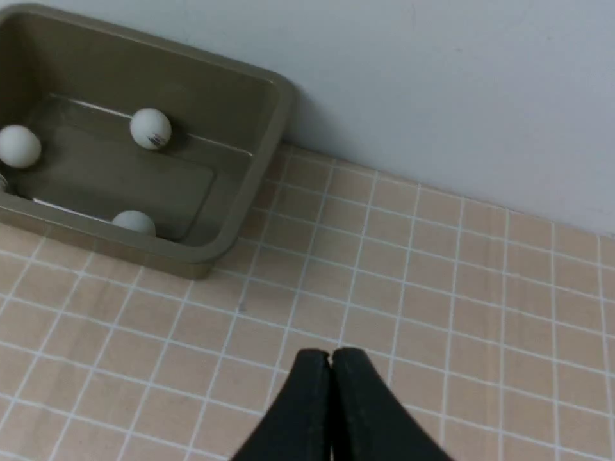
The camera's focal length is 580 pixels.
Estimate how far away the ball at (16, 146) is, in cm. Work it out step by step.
True size ≈ 4.0 cm
Endpoints: (2, 161), (32, 132)
Size in pixels = √((32 - 2)² + (161 - 132)²) = 42 px
Distance from the camera = focal length × true size / size in pixels = 580 × 4.0 / 42 = 55.2 cm
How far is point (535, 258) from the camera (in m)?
0.585
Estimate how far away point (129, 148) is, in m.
0.613
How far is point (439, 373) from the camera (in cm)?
50.6
